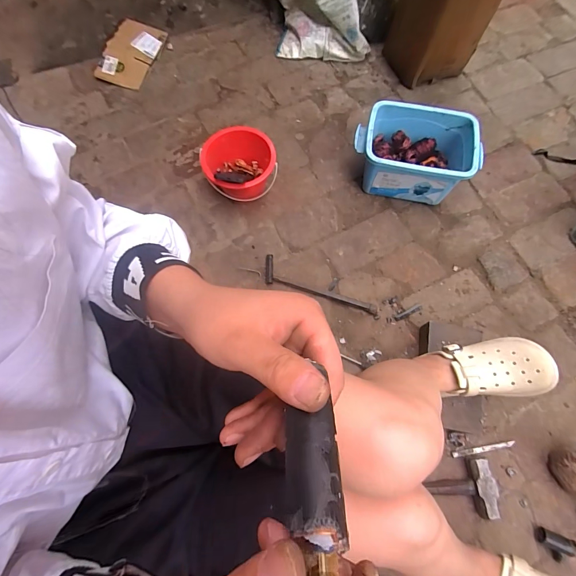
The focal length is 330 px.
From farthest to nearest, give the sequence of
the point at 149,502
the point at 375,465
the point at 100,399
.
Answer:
the point at 149,502
the point at 100,399
the point at 375,465

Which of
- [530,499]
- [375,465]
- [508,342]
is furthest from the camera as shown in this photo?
[530,499]

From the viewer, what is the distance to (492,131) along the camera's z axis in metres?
0.97

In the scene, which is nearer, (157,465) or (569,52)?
(157,465)

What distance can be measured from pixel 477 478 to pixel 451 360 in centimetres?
25.4

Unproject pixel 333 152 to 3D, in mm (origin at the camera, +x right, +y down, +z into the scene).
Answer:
(133, -393, 964)

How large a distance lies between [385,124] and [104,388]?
0.86 metres

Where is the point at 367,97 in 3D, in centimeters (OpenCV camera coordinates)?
(24.7, -59.2, 103.0)

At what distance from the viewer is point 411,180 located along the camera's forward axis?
32.18 inches

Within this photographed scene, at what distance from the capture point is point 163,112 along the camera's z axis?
1050mm

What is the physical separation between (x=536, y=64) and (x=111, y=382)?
1.42 metres

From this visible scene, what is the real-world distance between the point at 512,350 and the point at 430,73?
86.8cm

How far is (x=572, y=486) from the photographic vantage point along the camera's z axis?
638 mm

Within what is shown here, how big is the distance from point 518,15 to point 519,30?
59 millimetres

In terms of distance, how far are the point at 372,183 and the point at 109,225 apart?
2.346 ft

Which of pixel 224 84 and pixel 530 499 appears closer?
pixel 530 499

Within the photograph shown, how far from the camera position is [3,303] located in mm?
176

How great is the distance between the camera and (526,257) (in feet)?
2.78

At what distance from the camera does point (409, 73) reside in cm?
102.7

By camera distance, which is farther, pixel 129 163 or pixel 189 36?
pixel 189 36

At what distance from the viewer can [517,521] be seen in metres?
0.66

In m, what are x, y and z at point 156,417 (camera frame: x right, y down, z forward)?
(-0.147, 0.145, 0.371)

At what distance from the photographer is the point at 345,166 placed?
946mm
